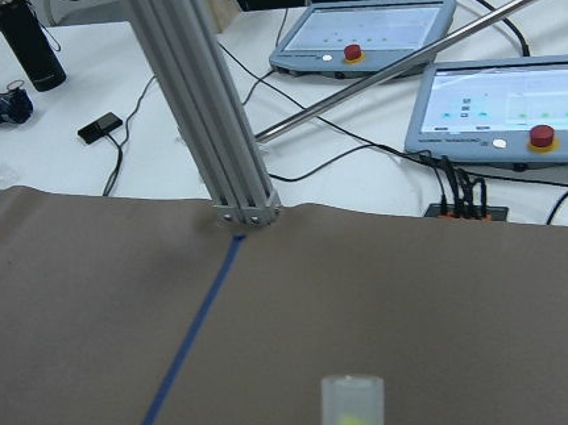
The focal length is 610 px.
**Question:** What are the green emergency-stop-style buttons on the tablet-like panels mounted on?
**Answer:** The buttons are red, on yellow bases.

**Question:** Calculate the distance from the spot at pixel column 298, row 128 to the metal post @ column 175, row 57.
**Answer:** about 44.2cm

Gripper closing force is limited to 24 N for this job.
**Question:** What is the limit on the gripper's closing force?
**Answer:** The gripper's closing force is limited to 24 N.

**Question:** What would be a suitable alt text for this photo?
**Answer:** A brown-covered work surface with a metal post, in front of a white table holding two touchscreen control panels and black cables.

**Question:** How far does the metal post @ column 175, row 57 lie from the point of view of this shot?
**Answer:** about 52.5cm

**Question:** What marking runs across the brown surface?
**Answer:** A straight blue line

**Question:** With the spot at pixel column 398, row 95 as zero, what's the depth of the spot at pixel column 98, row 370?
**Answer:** about -37.3cm

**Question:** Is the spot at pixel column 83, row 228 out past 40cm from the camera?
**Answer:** yep

